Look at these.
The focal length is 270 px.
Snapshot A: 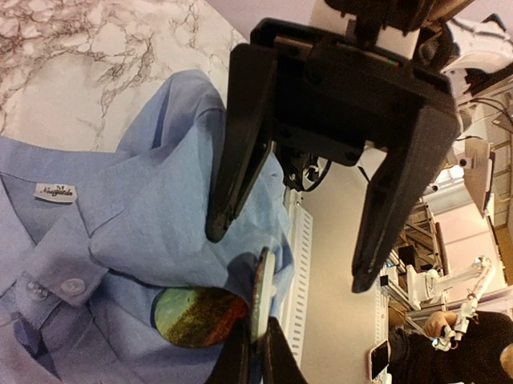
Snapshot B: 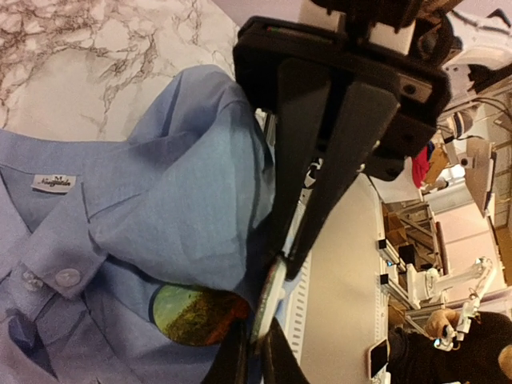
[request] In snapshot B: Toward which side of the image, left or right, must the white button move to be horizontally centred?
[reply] Right
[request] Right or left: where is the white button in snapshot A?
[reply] Left
